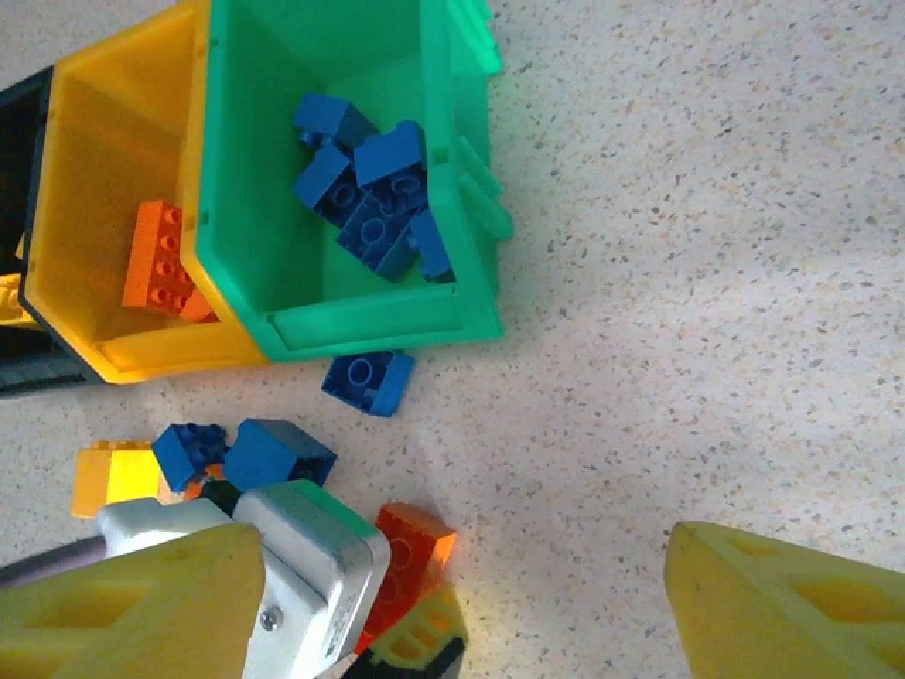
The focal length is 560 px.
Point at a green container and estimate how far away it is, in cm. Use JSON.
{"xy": [388, 48], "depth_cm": 29.8}
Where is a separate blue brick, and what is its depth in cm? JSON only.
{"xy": [365, 381], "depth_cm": 26.7}
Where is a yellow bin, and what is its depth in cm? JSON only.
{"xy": [123, 142], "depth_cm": 33.4}
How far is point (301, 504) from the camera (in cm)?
15.6
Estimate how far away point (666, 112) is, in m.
0.243
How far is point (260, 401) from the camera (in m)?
0.312
